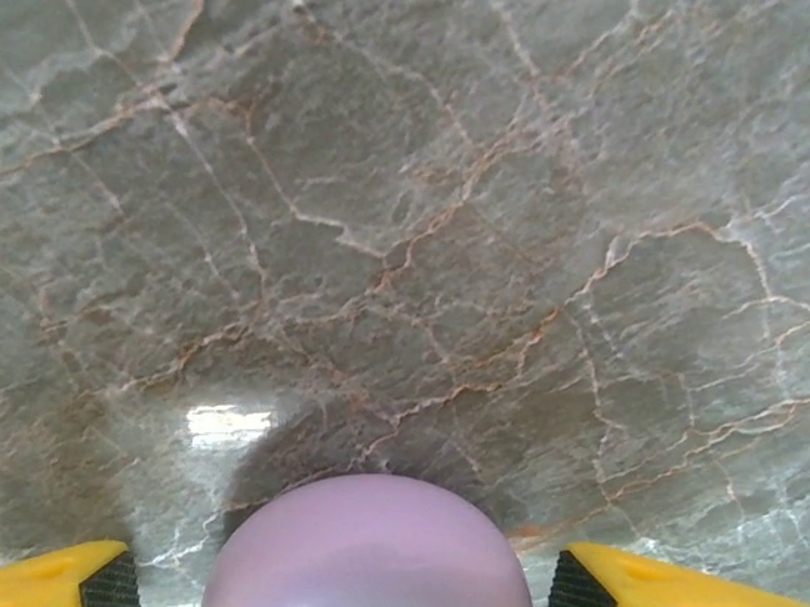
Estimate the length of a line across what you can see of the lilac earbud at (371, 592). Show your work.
True span ≈ 4.7 cm
Opposite edges: (205, 592), (529, 592)
Apparent span = 529 - 205 = 324 px
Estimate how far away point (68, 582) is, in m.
0.07
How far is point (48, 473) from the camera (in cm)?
8.6
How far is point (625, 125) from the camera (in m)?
0.07
